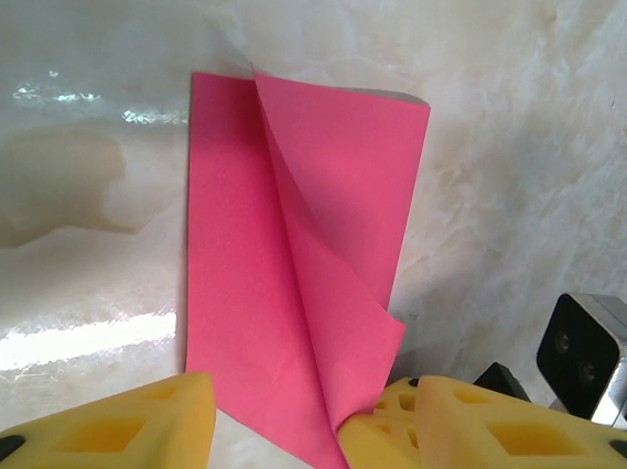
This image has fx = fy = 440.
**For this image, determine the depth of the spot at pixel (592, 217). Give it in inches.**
12.8 inches

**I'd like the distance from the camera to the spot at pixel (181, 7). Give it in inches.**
4.0 inches

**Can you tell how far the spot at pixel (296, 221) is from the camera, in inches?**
5.3 inches

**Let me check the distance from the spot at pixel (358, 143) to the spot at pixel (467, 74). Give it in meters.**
0.064 meters

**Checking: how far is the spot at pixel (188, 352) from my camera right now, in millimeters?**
135 millimeters

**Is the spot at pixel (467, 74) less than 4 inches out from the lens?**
no

